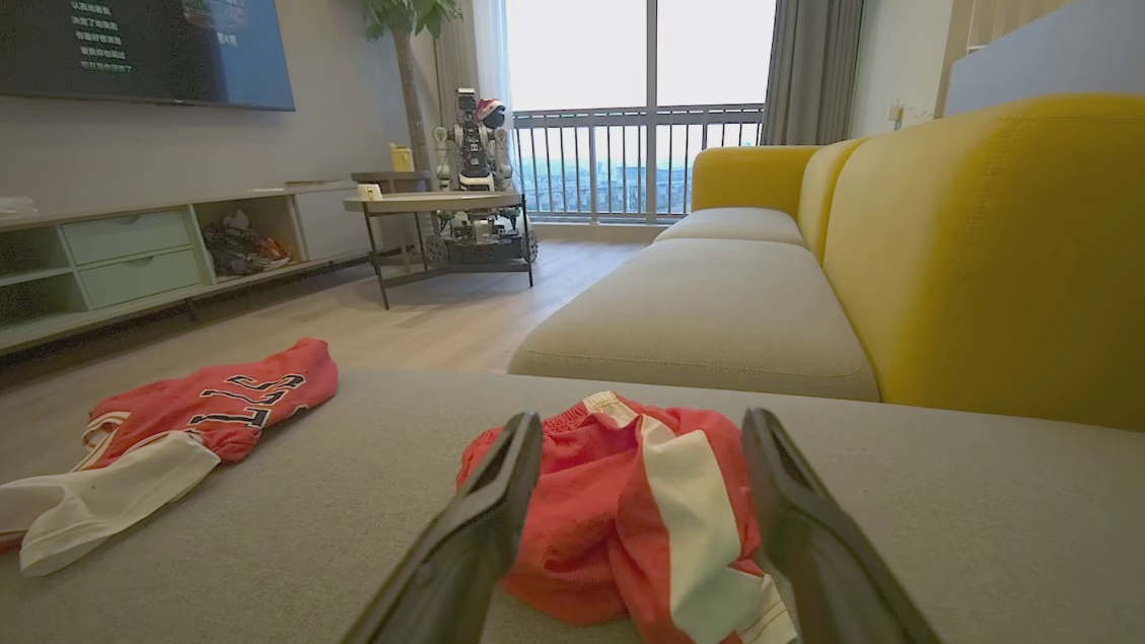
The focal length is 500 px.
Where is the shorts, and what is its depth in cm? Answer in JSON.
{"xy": [592, 524], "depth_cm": 23.7}
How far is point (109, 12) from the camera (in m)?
1.766
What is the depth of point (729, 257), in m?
1.365
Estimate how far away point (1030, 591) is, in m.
0.274
